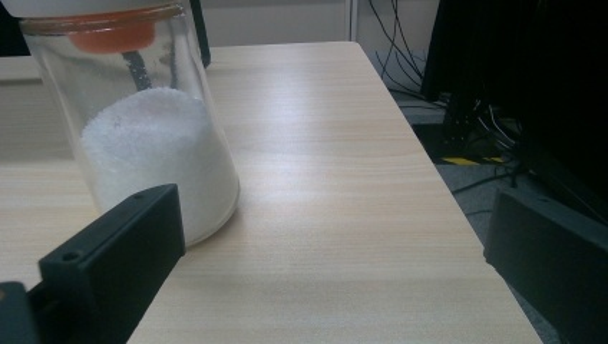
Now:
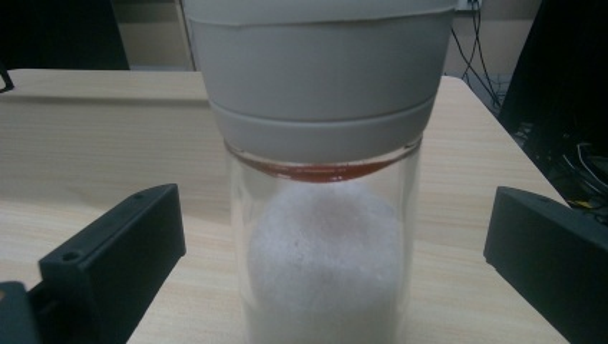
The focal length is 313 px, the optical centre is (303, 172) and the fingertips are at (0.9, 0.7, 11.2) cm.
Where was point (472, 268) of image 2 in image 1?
[346, 167]
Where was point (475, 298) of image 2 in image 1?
[345, 184]
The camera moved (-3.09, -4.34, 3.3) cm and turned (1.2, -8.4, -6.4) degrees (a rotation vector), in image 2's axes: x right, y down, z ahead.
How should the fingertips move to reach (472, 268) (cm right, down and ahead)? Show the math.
Match in image 1: (346, 167)
Lens distortion: small
With the camera's turn undone = (346, 167) rotated by (-1.2, 8.4, 6.4) degrees = (394, 181)
Disparity in y = 181 - 268 = -87 px
Pixels from centre = 181 - 172 = 9 px
Depth = (focal length * move down - pixels from centre * move ahead) / disparity = (313 * (-4.34) - 9 * 3.3) / (-87) = (-1358.42 - 29.7) / (-87) = -1388.12 / (-87) = 16.0 cm
Right of the camera = (x - centre x) * depth / focal length = (472 - 303) * 16.0 / 313 = 8.6 cm
Down from the camera = (y - centre y) * depth / focal length = (268 - 172) * 16.0 / 313 = 4.9 cm
Offset = (right, down, depth) - fingertips = (8.6, 4.9, 16.0) - (0.9, 0.7, 11.2) = (7.7, 4.2, 4.8) cm
Between the fingers? no
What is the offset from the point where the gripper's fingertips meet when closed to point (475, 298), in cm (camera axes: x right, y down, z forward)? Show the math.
Match in image 1: (345, 184)
Lens distortion: small
With the camera's turn undone = (345, 184) rotated by (-1.2, 8.4, 6.4) degrees = (391, 198)
Disparity in y = 198 - 298 = -100 px
Pixels from centre = 198 - 172 = 26 px
Depth = (focal length * move down - pixels from centre * move ahead) / disparity = (313 * (-4.34) - 26 * 3.3) / (-100) = (-1358.42 - 85.8) / (-100) = -1444.22 / (-100) = 14.4 cm
Right of the camera = (x - centre x) * depth / focal length = (475 - 303) * 14.4 / 313 = 7.9 cm
Down from the camera = (y - centre y) * depth / focal length = (298 - 172) * 14.4 / 313 = 5.8 cm
Offset = (right, down, depth) - fingertips = (7.9, 5.8, 14.4) - (0.9, 0.7, 11.2) = (7.0, 5.1, 3.2) cm
Between the fingers? no
